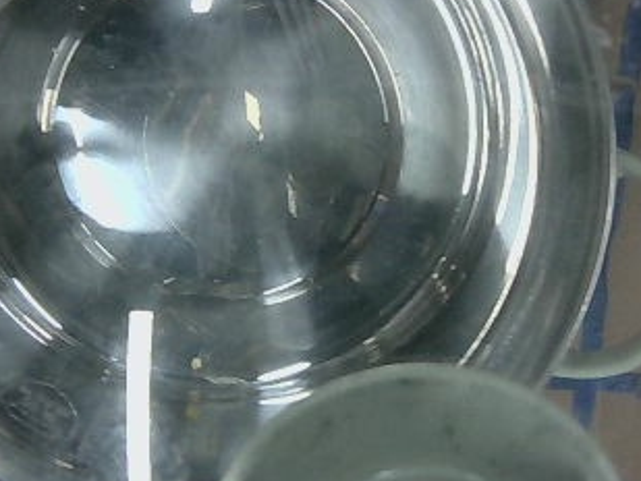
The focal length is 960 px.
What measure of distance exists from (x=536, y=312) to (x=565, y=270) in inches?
0.66

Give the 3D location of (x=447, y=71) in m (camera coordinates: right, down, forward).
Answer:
(0.037, -0.049, 0.277)

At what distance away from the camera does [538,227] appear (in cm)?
28.7

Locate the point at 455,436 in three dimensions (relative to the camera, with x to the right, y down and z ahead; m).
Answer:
(0.020, 0.030, 0.146)

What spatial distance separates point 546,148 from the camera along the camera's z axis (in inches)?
10.81

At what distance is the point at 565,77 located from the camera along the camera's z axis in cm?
25.8

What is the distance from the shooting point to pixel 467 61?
0.890 feet

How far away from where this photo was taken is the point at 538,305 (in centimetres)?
29.5

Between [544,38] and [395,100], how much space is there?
53 mm

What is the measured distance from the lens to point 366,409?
14.9 cm

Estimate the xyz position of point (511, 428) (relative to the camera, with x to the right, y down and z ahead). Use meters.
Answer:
(0.030, 0.029, 0.150)

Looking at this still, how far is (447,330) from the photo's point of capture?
1.036ft

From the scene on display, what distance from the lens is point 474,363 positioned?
0.312m

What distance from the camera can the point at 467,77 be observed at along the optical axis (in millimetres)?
276
